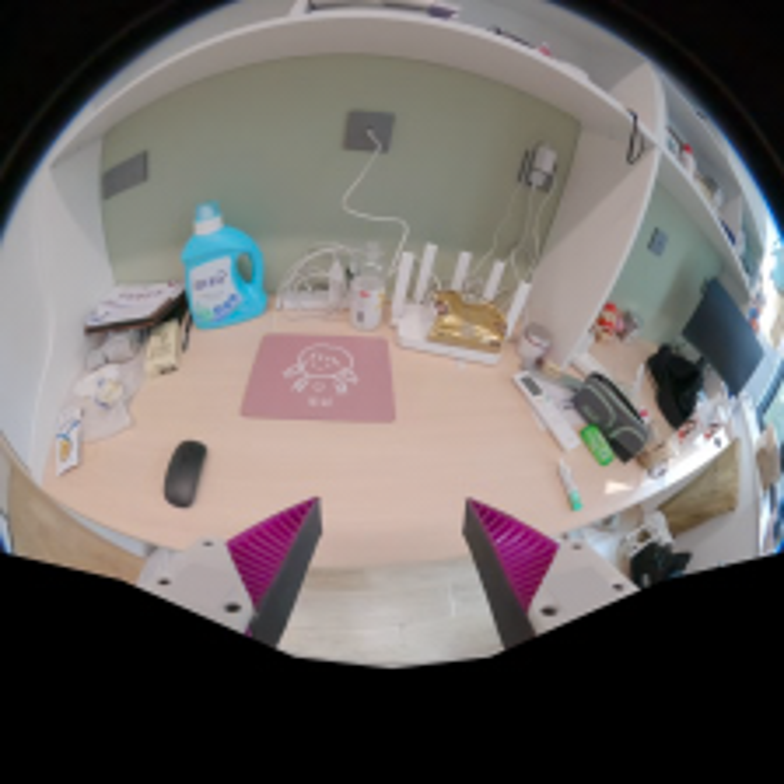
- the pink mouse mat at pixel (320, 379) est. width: 259 mm
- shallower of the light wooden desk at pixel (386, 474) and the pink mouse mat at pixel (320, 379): The light wooden desk
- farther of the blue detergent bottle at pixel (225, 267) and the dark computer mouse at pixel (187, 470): The blue detergent bottle
